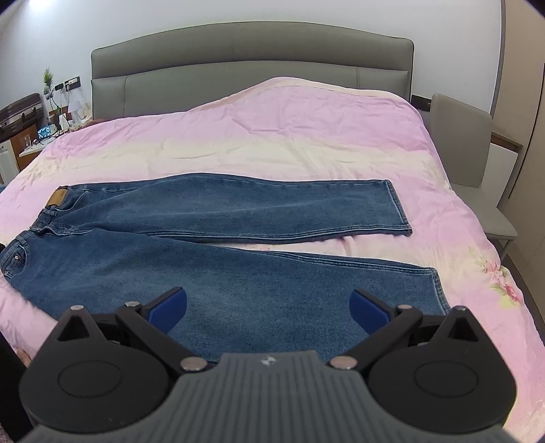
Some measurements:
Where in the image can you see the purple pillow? not visible
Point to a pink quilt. 290,143
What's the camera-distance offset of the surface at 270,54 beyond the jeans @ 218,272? 25.5 inches
